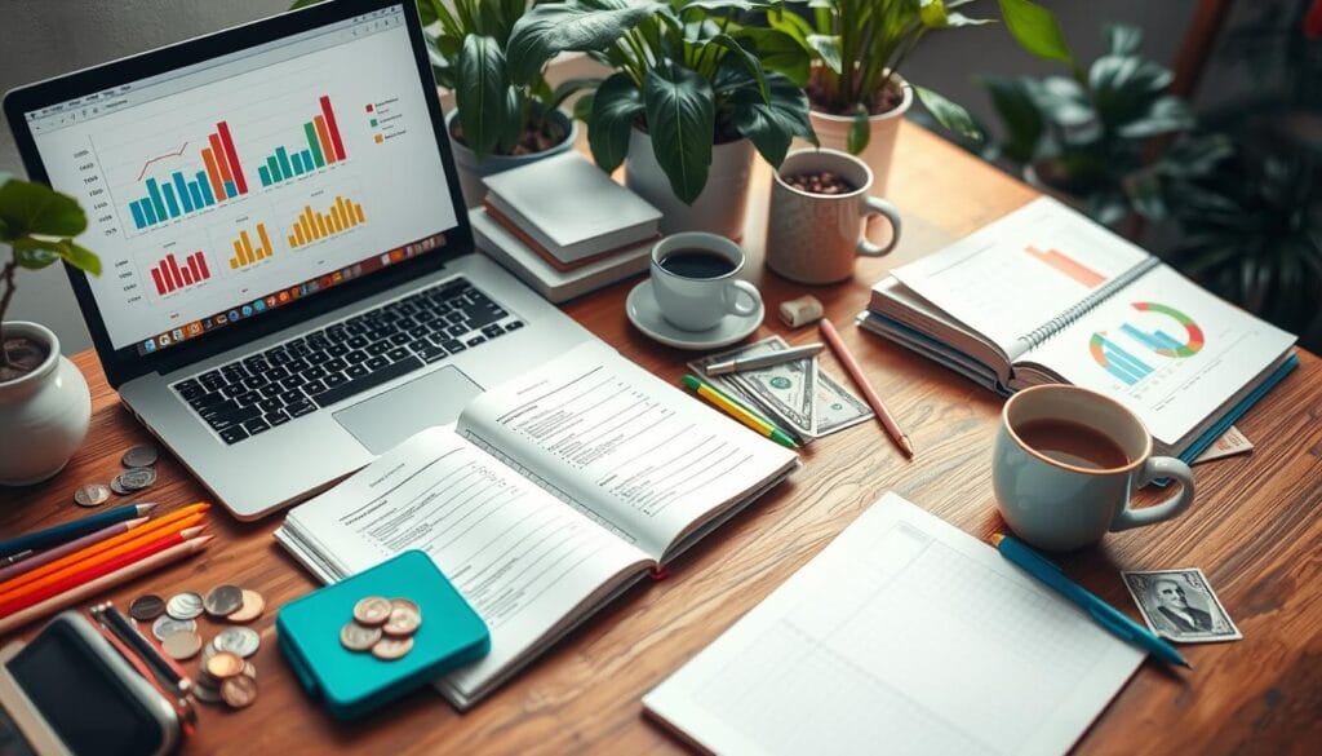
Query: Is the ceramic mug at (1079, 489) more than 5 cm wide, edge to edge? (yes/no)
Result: yes
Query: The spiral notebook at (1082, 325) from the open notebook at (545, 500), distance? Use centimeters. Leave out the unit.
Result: 39.1
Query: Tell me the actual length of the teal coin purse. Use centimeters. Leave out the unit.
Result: 10.2
